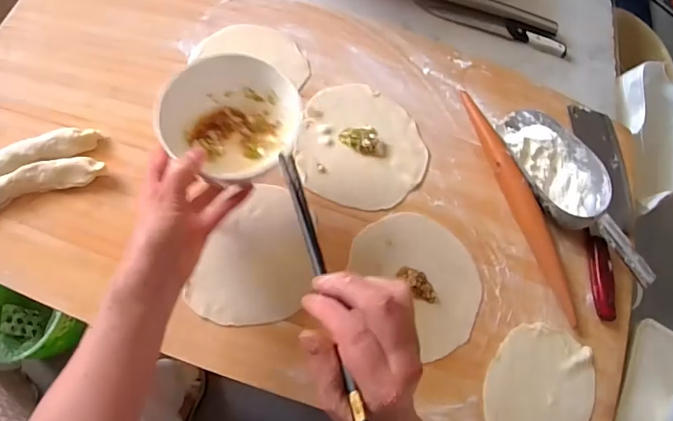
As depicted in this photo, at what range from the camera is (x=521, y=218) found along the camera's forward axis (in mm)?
580

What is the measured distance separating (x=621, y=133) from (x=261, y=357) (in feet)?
2.029

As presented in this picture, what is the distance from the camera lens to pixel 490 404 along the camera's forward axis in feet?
1.676

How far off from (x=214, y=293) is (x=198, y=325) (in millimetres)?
36

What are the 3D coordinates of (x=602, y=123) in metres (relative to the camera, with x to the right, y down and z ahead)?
(0.407, -0.128, 0.683)

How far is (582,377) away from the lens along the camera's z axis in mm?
538

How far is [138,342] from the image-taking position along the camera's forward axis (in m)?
0.358

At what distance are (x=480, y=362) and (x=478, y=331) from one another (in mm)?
33

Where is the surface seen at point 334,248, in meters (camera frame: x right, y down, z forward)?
(-0.002, 0.039, 0.537)

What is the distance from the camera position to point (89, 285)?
48.6 centimetres

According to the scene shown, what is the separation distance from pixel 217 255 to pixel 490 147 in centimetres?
34.8

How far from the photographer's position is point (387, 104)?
0.621 meters

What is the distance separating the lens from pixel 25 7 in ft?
1.934

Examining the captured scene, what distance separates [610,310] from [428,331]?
0.812 feet

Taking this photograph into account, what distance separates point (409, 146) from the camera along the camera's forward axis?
0.604 meters

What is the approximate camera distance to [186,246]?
1.328 feet

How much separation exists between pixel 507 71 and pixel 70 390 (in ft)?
2.190

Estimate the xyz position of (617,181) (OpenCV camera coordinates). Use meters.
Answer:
(0.412, -0.043, 0.653)
